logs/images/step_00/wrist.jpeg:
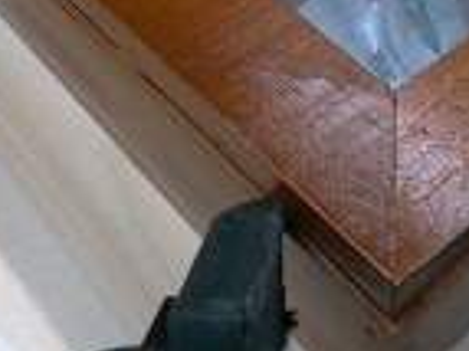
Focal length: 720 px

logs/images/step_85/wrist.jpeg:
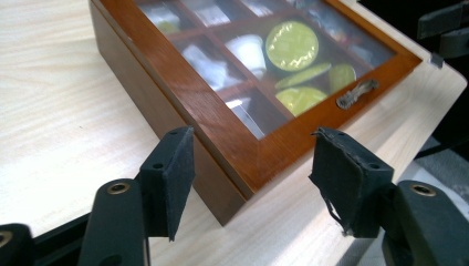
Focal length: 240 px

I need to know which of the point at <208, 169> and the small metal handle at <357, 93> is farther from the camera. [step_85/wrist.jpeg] small metal handle at <357, 93>
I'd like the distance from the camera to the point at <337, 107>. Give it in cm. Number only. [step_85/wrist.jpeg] 17.1
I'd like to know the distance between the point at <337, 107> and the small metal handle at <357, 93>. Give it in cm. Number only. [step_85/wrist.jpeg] 2.4
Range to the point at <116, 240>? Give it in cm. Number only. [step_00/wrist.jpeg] 16.6
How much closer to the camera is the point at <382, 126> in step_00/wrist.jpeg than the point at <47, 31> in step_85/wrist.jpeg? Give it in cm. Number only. 13.2
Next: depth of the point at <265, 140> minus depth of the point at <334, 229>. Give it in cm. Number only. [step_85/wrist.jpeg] -4.3
